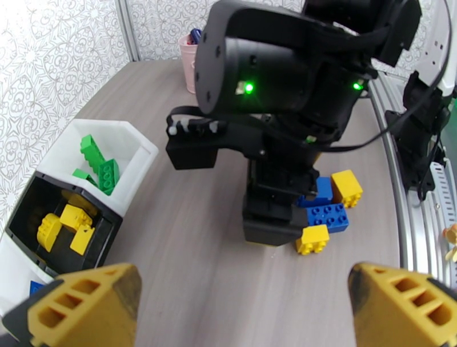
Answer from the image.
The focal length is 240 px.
Prompt: From the camera's view, to sweep the blue lego near (331, 214) away from the gripper, do you sweep to the left?
Response: no

Prompt: In this photo, which way should my eyes move to go from the green lego near (89, 148) to the yellow brick near (346, 188), left or right?
Response: right

Prompt: In a left-right mirrored copy of the photo, which side of the green lego near (89, 148) is the yellow brick near (346, 188) on, right or left?
Response: left

